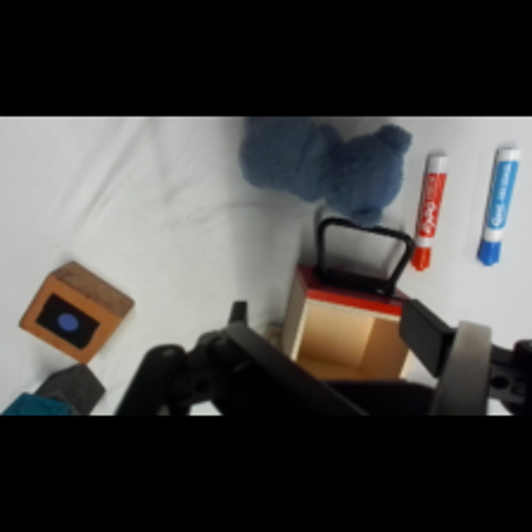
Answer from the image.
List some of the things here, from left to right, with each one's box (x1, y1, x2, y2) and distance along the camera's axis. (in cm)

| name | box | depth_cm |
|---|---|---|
| wooden block | [21, 264, 133, 363] | 32.2 |
| blue teddy bear | [240, 116, 411, 228] | 25.2 |
| wooden drawer box | [283, 266, 408, 380] | 36.1 |
| red marker | [411, 157, 449, 271] | 28.8 |
| blue marker | [477, 150, 520, 266] | 28.4 |

